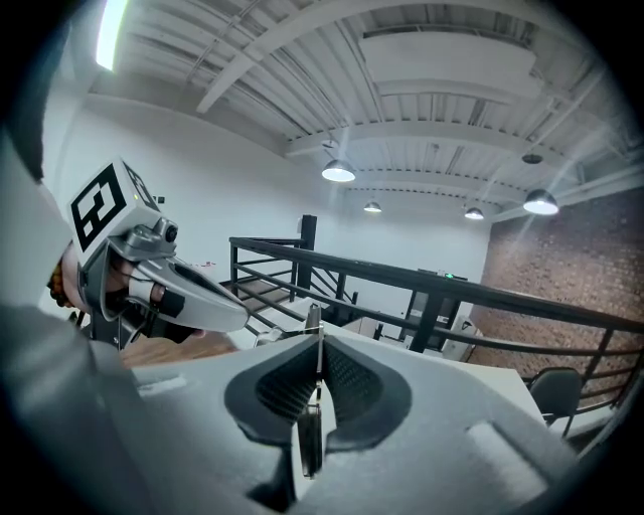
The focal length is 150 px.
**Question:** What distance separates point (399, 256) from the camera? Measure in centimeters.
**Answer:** 530.3 centimeters from the camera.

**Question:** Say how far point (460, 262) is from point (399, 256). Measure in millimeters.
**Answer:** About 2210 millimeters.

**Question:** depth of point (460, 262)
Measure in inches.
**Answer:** Close to 167.3 inches.

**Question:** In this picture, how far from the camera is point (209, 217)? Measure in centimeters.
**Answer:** 195.3 centimeters, roughly.

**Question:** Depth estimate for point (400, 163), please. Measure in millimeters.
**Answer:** It's about 3053 millimeters away.

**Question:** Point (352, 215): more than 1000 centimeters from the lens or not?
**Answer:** no

